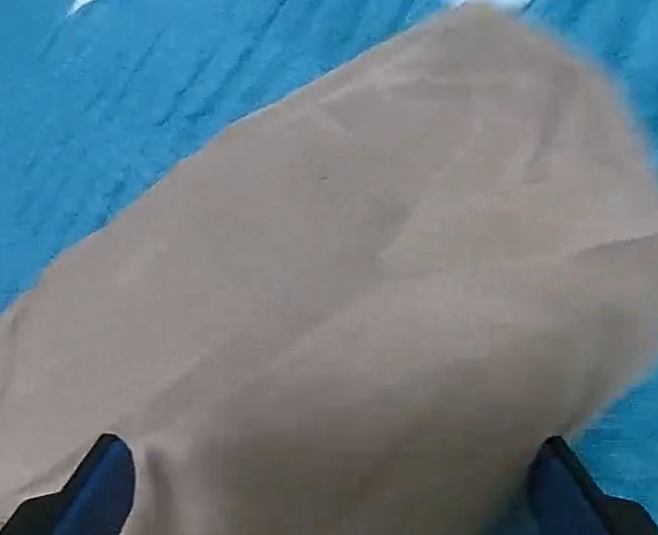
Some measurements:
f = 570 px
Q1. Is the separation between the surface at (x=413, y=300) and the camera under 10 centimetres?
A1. no

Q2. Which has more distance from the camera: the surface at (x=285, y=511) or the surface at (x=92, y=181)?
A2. the surface at (x=92, y=181)

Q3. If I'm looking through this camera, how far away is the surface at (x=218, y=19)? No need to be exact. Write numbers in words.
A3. twenty-three centimetres

